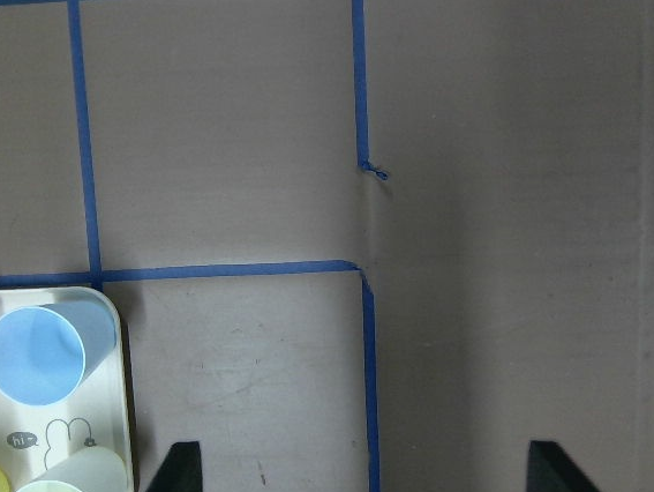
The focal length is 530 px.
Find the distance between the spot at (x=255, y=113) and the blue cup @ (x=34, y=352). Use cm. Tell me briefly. Somewhere around 27.3 centimetres.
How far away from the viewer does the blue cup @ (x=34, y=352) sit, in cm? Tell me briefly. Looks like 44.4 centimetres.
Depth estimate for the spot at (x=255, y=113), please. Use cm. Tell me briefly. Somewhere near 45.9 centimetres.
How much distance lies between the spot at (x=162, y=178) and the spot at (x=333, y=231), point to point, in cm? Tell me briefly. Estimated: 15.6 centimetres.
